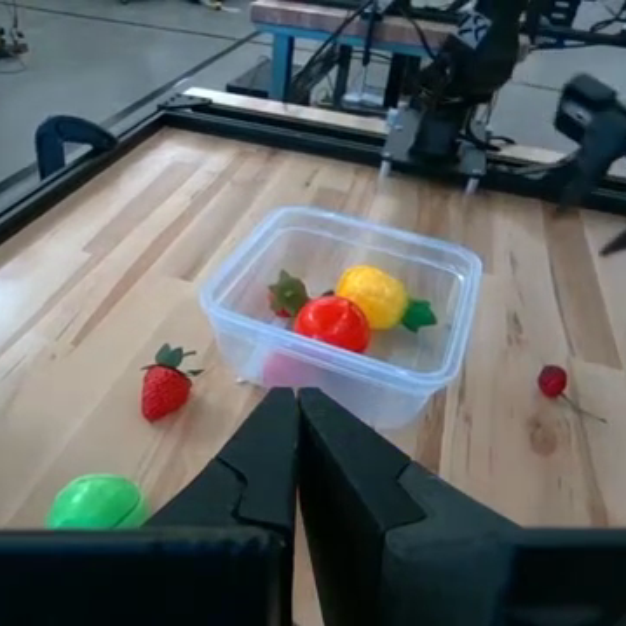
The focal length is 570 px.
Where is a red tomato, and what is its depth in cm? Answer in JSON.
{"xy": [332, 323], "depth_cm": 38.7}
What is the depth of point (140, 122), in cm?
75.3
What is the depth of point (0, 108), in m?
3.206
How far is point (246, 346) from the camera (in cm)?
36.6
